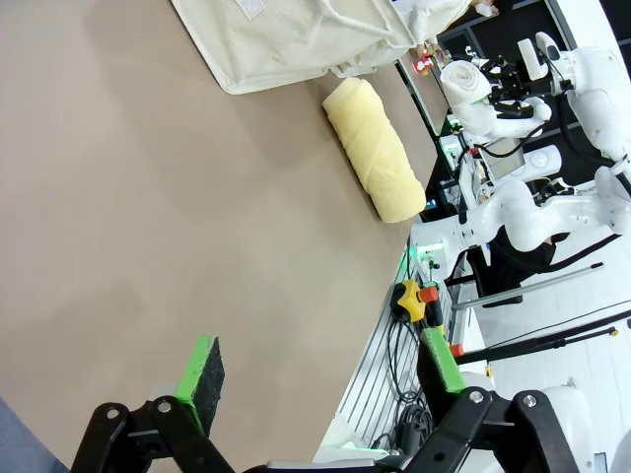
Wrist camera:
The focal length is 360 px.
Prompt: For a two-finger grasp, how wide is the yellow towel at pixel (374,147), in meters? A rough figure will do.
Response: 0.08m

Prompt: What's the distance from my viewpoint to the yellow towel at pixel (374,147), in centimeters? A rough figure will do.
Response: 49cm

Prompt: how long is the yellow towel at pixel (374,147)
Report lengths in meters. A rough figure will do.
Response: 0.22m

